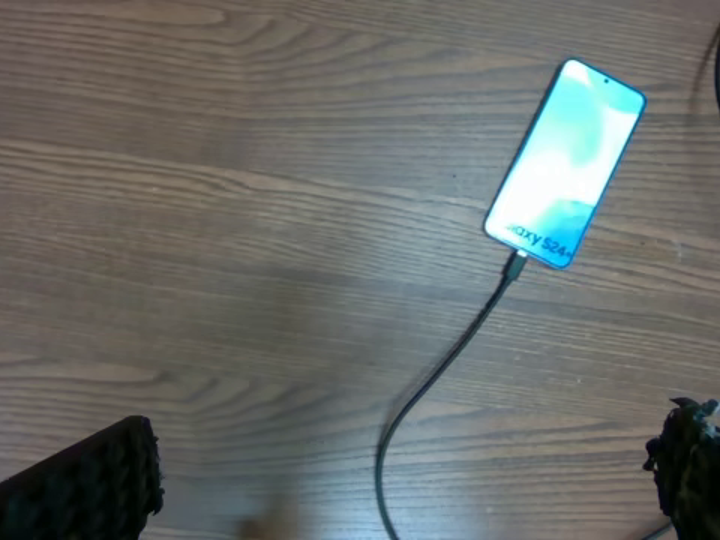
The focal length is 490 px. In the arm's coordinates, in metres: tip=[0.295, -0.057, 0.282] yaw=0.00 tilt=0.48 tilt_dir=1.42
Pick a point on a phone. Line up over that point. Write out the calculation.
Phone: at (561, 171)
Spot straight below the gripper: (362, 322)
Offset right in the image ≈ 0.155 m
Offset up in the image ≈ 0.121 m
Image right, in the arm's axes = (cos(yaw), sin(yaw)) = (cos(0.00), sin(0.00)) = (1.000, 0.000)
Image up, in the arm's axes = (-sin(yaw), cos(yaw)) = (0.000, 1.000)
Move = offset right × image right + offset up × image up = 0.155 × (1.000, 0.000) + 0.121 × (0.000, 1.000) = (0.155, 0.121) m
Goal = tip + move = (0.295, -0.057) + (0.155, 0.121) = (0.450, 0.064) m
Distance to move = √(0.155² + 0.121²) = 0.197 m
Lined up already (within 0.02 m)? 0.197 ≥ 0.02, so no
